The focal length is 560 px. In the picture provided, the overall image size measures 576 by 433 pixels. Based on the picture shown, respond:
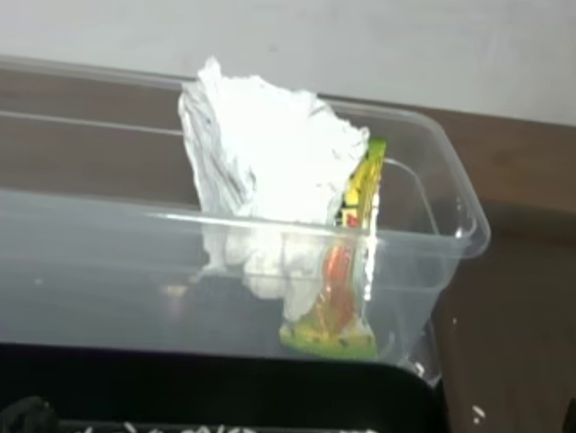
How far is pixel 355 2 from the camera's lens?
554mm

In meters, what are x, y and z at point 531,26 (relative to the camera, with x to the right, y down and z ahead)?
(0.250, -0.194, 0.567)

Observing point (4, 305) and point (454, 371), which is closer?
point (4, 305)

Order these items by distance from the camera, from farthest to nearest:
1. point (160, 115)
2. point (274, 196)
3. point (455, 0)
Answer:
point (455, 0), point (160, 115), point (274, 196)

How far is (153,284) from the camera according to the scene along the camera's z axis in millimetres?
260

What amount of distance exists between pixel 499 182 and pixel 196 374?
13.89 inches

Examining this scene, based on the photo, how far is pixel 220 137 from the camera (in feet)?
1.042

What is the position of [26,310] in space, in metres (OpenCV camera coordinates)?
(-0.124, 0.045, 0.271)

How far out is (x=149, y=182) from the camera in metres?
0.377

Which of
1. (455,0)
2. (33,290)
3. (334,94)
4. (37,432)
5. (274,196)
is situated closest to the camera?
(37,432)

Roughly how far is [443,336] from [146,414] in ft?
0.576

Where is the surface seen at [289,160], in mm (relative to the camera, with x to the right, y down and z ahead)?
(1, -31, 314)

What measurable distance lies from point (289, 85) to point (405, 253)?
0.391m

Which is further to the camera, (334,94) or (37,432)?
(334,94)

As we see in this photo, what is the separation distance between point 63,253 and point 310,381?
0.125 meters

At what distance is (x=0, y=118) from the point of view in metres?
0.342

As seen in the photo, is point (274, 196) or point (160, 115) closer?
point (274, 196)

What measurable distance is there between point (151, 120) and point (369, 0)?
306 millimetres

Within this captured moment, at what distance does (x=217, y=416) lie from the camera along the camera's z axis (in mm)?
265

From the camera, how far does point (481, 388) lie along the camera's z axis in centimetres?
30.4

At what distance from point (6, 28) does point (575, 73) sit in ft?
1.936

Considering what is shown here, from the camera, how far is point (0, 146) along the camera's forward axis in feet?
1.165

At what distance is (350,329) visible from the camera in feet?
0.919
